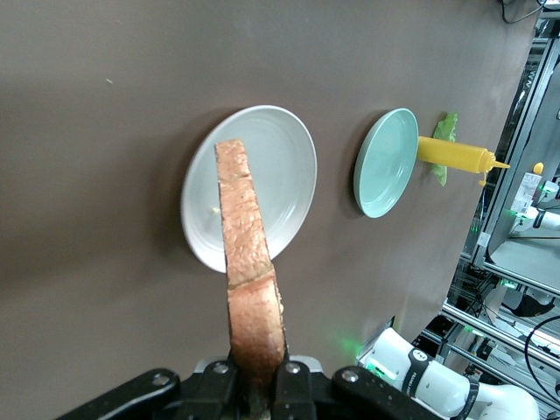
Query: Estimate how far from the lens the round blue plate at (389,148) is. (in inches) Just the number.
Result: 24.6
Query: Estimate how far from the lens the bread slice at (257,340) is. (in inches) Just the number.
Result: 4.5
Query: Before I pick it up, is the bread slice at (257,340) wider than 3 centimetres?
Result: no
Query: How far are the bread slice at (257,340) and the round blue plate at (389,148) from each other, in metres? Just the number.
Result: 0.573
